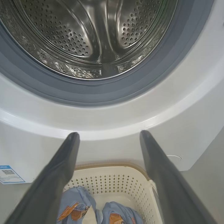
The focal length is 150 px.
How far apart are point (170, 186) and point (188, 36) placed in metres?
0.221

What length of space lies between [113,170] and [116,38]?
420mm

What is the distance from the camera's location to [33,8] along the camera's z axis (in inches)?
17.78

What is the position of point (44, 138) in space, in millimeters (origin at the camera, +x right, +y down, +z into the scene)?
(-140, 55, 317)

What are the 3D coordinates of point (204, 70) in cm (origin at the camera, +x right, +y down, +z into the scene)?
(15.7, -7.0, 25.6)

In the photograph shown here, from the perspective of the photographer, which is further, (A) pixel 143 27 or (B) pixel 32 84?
(A) pixel 143 27

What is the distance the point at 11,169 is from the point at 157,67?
420mm

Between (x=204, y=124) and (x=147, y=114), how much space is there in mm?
130

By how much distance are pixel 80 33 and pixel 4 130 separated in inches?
15.12

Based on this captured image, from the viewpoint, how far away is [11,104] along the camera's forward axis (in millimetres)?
271

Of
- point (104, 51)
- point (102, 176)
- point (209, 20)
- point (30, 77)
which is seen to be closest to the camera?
point (209, 20)

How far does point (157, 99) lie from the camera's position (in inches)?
11.60

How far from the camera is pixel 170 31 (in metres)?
0.235

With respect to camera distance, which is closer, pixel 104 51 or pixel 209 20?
pixel 209 20

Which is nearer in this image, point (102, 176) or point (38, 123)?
point (38, 123)

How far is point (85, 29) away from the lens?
1.632 feet

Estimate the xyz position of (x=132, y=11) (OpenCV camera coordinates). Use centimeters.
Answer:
(6.5, -32.0, 47.5)

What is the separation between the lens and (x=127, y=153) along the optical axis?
0.381m

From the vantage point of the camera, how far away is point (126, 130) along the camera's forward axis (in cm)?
33.2

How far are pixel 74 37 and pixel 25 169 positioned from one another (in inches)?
17.00

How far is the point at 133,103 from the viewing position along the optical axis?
0.974 ft

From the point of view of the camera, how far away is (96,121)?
0.322 meters

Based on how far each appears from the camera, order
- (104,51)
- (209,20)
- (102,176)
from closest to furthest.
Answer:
1. (209,20)
2. (102,176)
3. (104,51)
